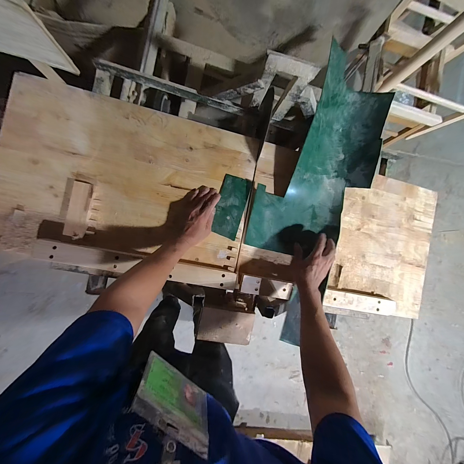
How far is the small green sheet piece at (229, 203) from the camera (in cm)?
61.6
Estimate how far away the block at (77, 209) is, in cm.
54.2
